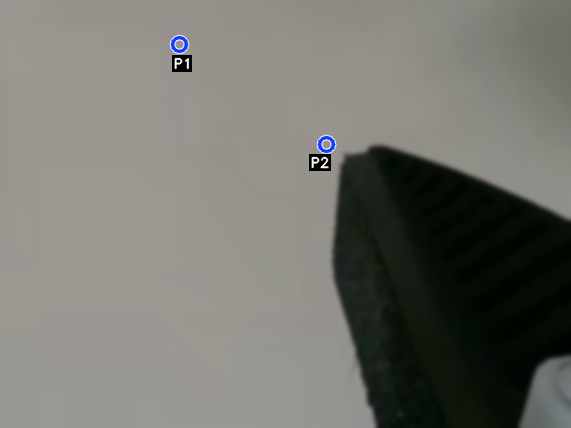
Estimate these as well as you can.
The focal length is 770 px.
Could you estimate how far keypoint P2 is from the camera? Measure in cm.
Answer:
39.8
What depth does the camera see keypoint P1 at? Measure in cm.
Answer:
40.3
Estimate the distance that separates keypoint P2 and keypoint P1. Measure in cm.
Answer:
9.5
